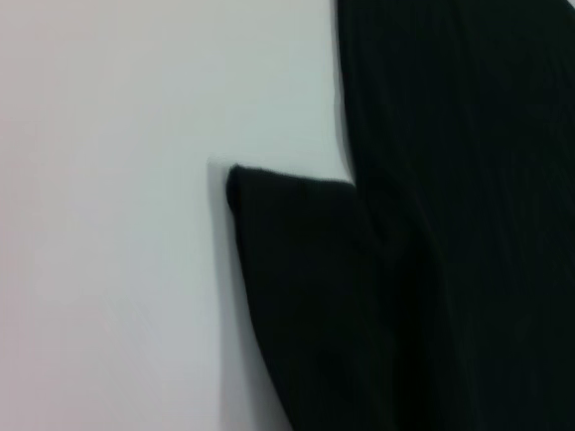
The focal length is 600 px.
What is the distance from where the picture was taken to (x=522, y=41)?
1.806 ft

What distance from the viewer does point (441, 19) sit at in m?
0.464

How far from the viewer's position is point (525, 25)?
1.874 ft

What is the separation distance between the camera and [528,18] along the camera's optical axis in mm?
585

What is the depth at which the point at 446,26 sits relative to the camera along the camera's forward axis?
0.463 metres

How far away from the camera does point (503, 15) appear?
548 millimetres

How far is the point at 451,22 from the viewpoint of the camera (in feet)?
1.543

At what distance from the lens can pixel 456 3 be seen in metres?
0.491

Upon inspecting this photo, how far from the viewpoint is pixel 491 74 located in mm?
475

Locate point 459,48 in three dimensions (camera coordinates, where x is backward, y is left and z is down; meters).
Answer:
(-0.460, -0.129, -0.126)

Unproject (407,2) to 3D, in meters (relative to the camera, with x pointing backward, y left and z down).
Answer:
(-0.442, -0.087, -0.154)

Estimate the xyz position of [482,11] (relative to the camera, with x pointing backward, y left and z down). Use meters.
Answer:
(-0.520, -0.165, -0.173)
